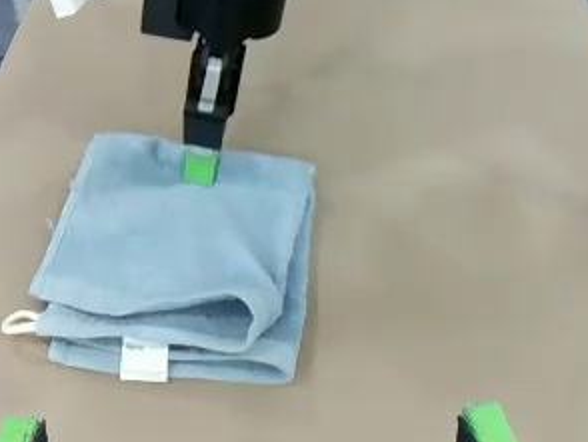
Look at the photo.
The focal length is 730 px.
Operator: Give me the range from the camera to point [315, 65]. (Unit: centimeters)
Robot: 65.3cm
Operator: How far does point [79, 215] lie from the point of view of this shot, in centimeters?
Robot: 52.2cm
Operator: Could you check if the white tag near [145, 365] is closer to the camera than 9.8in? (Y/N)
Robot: N
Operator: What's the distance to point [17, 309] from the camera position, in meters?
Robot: 0.486m
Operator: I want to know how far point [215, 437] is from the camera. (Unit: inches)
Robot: 17.5in
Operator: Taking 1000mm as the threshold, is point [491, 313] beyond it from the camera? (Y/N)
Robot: N
